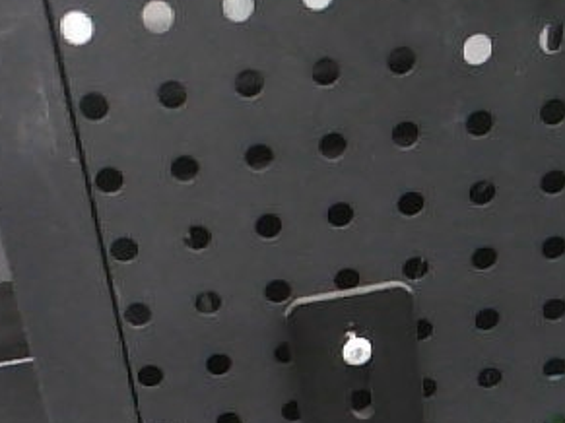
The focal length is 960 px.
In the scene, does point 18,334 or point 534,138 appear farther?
point 18,334

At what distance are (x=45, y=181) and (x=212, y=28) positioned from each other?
48 mm

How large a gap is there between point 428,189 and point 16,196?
0.291ft

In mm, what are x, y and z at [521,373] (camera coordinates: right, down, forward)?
(57, 39, 229)

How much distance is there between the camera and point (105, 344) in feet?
0.710

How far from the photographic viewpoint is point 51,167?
0.662ft

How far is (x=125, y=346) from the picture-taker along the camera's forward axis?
0.219 meters

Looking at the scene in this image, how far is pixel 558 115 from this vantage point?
21.2 centimetres

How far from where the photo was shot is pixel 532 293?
222mm

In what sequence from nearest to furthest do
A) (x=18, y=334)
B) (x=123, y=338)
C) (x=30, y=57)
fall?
(x=30, y=57)
(x=123, y=338)
(x=18, y=334)

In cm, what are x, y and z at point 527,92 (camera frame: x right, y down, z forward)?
(5.2, -2.5, 20.8)

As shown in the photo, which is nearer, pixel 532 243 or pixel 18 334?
pixel 532 243

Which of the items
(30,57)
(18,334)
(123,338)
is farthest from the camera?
(18,334)

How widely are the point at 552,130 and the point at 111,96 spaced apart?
95 mm

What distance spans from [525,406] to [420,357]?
0.100 feet

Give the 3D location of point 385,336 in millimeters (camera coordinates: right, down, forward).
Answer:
(24, 29, 220)

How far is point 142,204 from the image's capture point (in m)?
0.207

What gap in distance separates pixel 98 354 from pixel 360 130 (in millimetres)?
78

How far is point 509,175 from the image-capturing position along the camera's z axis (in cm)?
21.3

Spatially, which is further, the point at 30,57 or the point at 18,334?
the point at 18,334

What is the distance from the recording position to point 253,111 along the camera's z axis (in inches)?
7.95

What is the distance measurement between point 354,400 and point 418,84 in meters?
0.077

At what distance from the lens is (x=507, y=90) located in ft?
0.679
